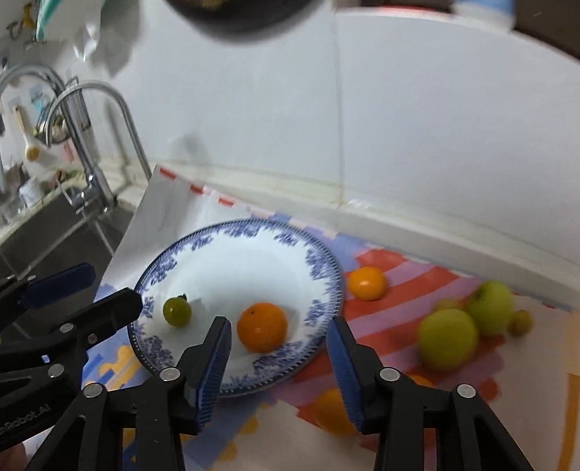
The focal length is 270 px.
Input: Give me the depth of point (209, 176).
Output: Estimated at 15.3 inches.
Input: Depth of point (187, 27) from the viewer?
Output: Point (187, 27) sits about 9.6 inches away.
Input: Order point (428, 73) and point (353, 454) by distance to the camera: which is closest?
Output: Going with point (353, 454).
